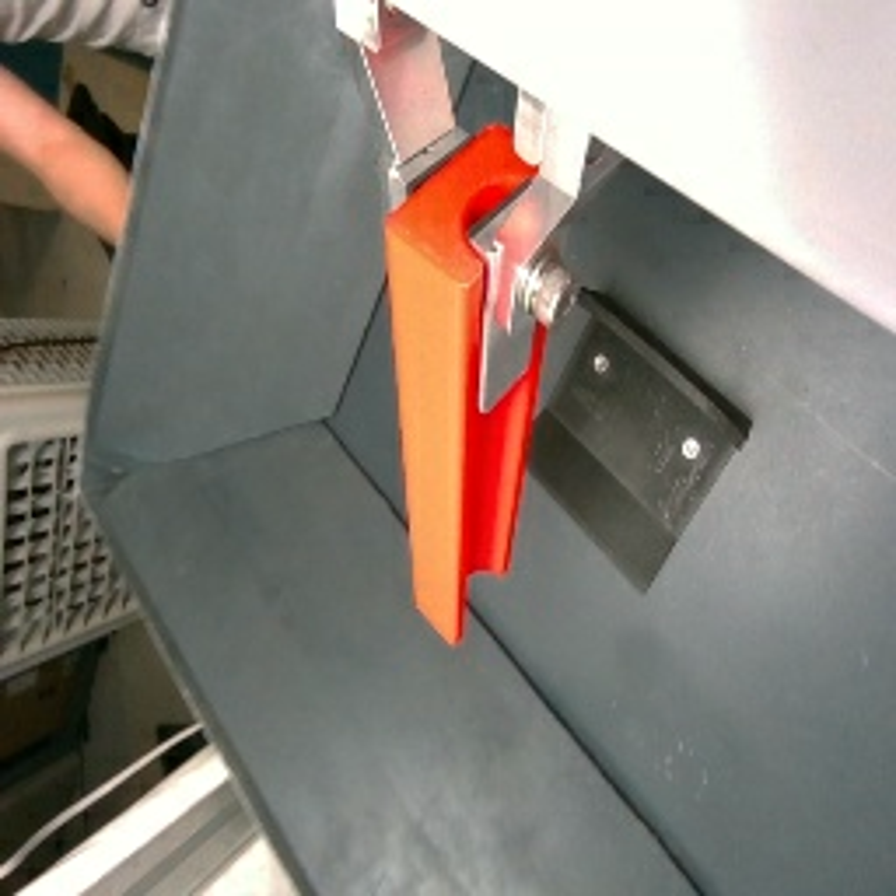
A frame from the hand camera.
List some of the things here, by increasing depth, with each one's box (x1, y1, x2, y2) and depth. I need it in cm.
1. dark gray box: [88, 0, 896, 896], 38.4 cm
2. black plastic bracket: [532, 298, 749, 592], 39.3 cm
3. white plastic crate: [0, 322, 136, 679], 131.1 cm

